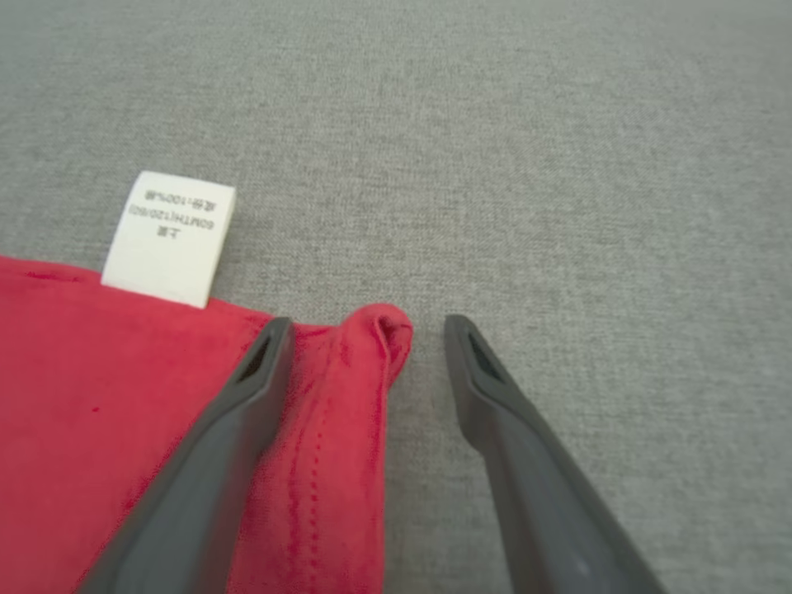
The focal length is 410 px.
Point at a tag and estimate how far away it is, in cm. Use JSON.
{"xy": [169, 239], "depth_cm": 10.2}
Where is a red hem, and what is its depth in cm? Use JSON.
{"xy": [337, 463], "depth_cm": 8.0}
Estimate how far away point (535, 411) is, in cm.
7.5
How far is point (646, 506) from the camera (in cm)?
8.6
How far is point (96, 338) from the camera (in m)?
0.100
